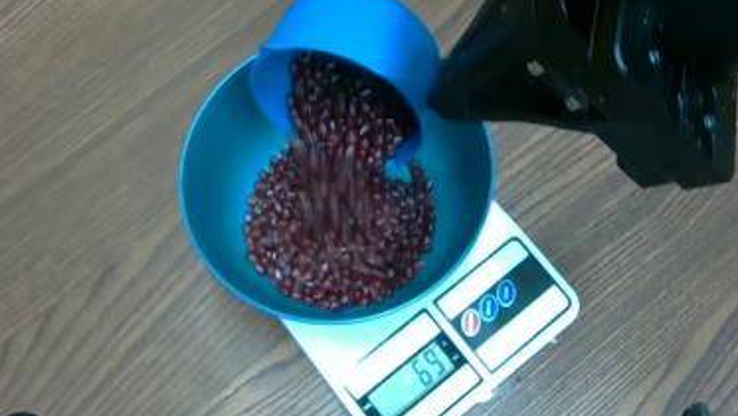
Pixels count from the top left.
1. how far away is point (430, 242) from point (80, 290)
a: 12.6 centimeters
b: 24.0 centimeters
b
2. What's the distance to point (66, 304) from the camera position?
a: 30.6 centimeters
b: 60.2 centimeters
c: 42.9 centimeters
c
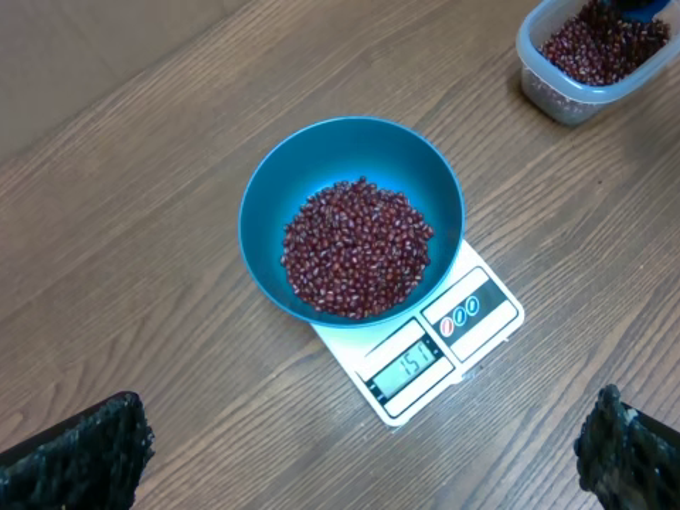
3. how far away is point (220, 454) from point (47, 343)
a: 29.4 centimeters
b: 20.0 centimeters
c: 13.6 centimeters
b
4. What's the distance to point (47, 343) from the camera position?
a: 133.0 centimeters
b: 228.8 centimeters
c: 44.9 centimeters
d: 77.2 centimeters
c
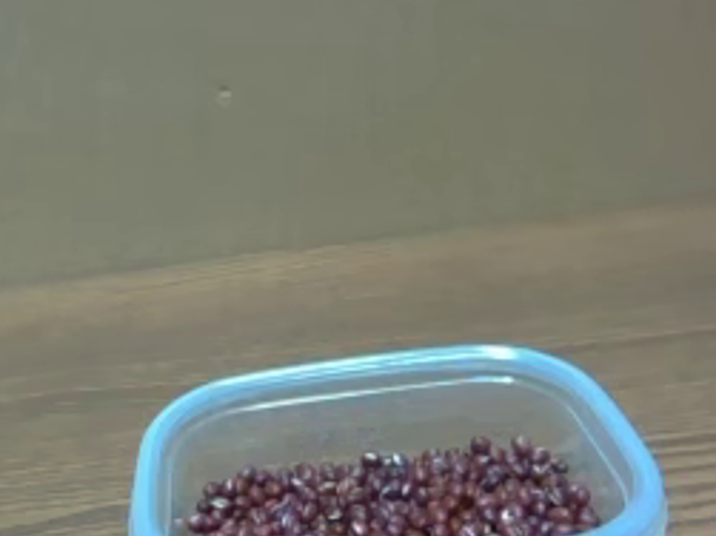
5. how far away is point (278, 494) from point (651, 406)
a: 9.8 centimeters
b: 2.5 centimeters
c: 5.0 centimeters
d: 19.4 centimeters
d
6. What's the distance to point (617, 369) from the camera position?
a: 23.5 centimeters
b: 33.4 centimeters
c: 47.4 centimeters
c
